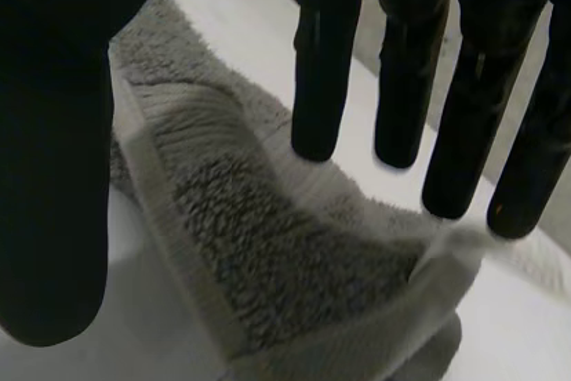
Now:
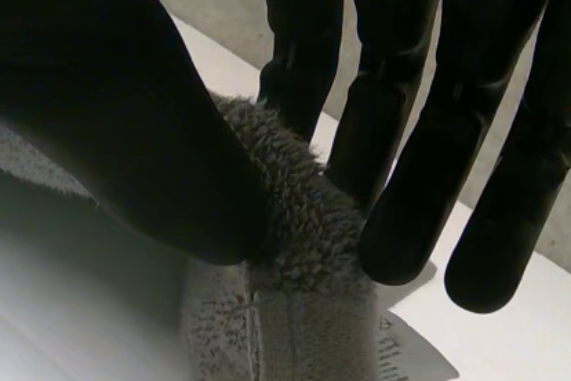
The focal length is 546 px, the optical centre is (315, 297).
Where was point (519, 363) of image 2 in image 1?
[489, 298]
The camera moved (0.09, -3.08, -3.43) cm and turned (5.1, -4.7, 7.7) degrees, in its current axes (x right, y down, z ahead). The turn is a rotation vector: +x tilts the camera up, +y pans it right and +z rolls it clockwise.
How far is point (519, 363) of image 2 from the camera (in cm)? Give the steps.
Match in image 1: (489, 298)
Lens distortion: small
With the camera's turn undone = (489, 298) rotated by (-5.1, 4.7, -7.7) degrees = (542, 320)
Disparity in y = 320 - 363 = -43 px
Pixels from centre = 320 - 297 = 23 px
Depth = (focal length × move down - pixels from centre × move ahead) / disparity = (546 × (-3.08) - 23 × (-3.43)) / (-43) = (-1681.68 - (-78.89)) / (-43) = -1602.79 / (-43) = 37.3 cm
